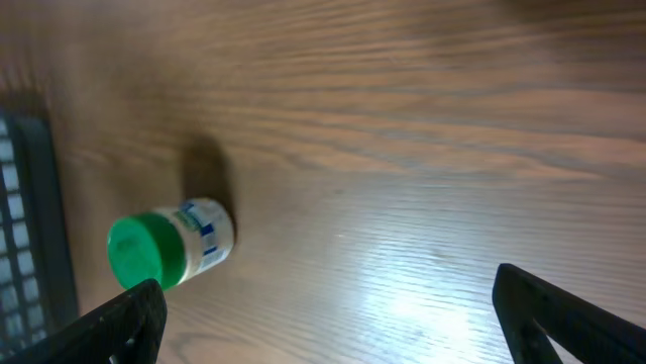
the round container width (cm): 6.2
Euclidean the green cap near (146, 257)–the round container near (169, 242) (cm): 1.9
